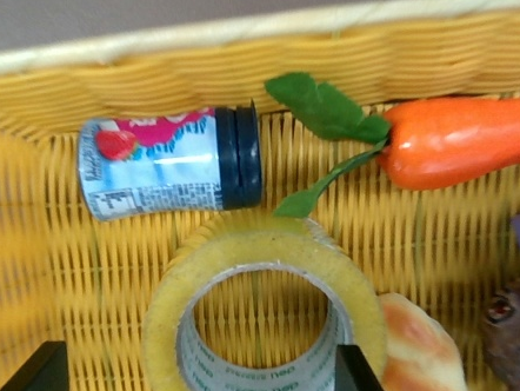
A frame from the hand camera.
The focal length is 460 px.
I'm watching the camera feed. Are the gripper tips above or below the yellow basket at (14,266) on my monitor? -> below
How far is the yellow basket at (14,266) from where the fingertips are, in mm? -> 127
